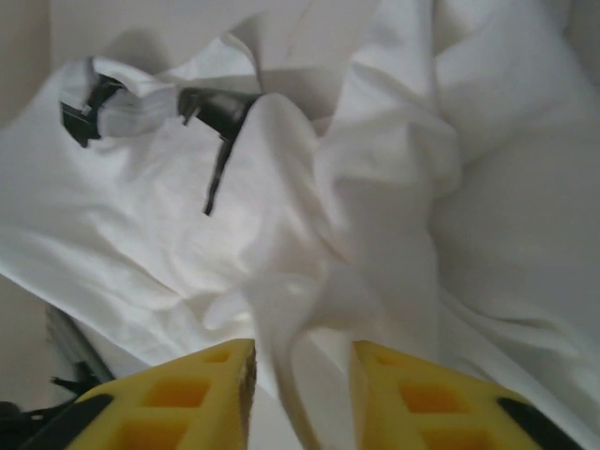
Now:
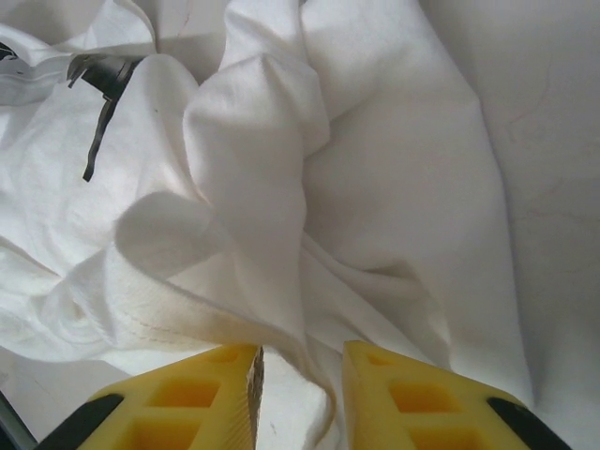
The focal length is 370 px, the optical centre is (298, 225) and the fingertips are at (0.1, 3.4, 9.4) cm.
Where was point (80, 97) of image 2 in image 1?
[196, 135]
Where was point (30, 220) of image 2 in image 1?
[153, 246]
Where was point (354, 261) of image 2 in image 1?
[487, 309]
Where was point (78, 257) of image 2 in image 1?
[198, 281]
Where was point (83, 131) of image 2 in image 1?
[202, 169]
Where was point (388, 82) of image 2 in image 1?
[527, 129]
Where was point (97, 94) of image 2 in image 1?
[212, 133]
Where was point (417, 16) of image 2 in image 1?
[570, 66]
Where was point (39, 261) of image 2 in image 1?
[160, 280]
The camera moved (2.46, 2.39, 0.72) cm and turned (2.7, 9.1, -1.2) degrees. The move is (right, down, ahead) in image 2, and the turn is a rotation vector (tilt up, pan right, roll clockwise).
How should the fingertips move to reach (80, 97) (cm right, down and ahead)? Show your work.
Same point in image 1: (196, 135)
Lens distortion: small
With the camera's turn undone = (196, 135) rotated by (-2.7, -9.1, 1.2) degrees = (133, 146)
Parallax in x = 133 − 80 = 53 px
Pixels from centre = 133 − 298 = -165 px
Depth = (focal length × move right − pixels from centre × move ahead) ÷ parallax = (370 × 2.46 − (-165) × 0.72) ÷ 53 = (910.2 − (-118.8)) ÷ 53 = 1029 ÷ 53 = 19.4 cm
Right of the camera ≈ -11.6 cm
Down from the camera ≈ -6.8 cm
From the fingertips = (right, down, depth) − fingertips = (-11.6, -6.8, 19.4) − (0.1, 3.4, 9.4) = (-11.7, -10.2, 10.0) cm
Between the fingers? no
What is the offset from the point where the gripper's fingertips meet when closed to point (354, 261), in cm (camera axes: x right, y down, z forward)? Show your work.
Same point in image 1: (487, 309)
Lens distortion: small
With the camera's turn undone = (487, 309) rotated by (-2.7, -9.1, 1.2) degrees = (418, 325)
Parallax in x = 418 − 354 = 64 px
Pixels from centre = 418 − 298 = 120 px
Depth = (focal length × move right − pixels from centre × move ahead) ÷ parallax = (370 × 2.46 − 120 × 0.72) ÷ 64 = (910.2 − 86.4) ÷ 64 = 823.8 ÷ 64 = 12.9 cm
Right of the camera = (x − centre x) × depth ÷ focal length = (354 − 298) × 12.9 ÷ 370 = 2.0 cm
Down from the camera = (y − centre y) × depth ÷ focal length = (261 − 225) × 12.9 ÷ 370 = 1.3 cm
From the fingertips = (right, down, depth) − fingertips = (2.0, 1.3, 12.9) − (0.1, 3.4, 9.4) = (1.9, -2.1, 3.5) cm
Between the fingers? no
